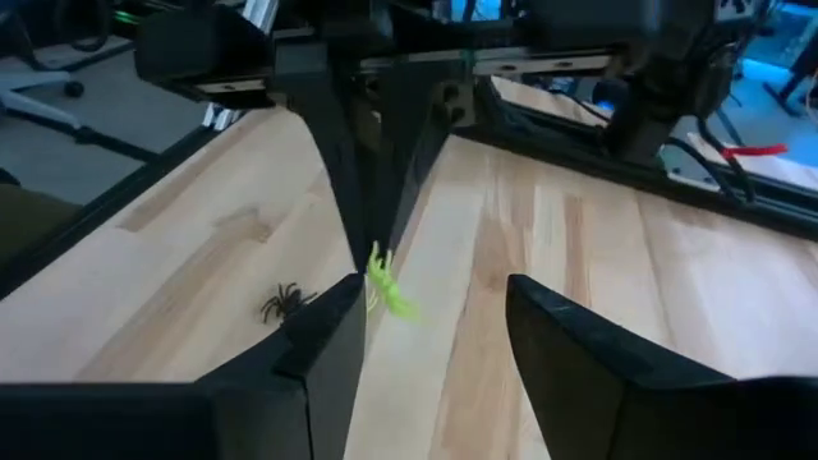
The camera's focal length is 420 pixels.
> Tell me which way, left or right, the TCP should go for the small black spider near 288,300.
Left
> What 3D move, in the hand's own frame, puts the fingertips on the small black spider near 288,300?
79 mm to the left, then 69 mm down, then 115 mm forward
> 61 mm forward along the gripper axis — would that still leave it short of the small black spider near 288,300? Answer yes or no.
Yes
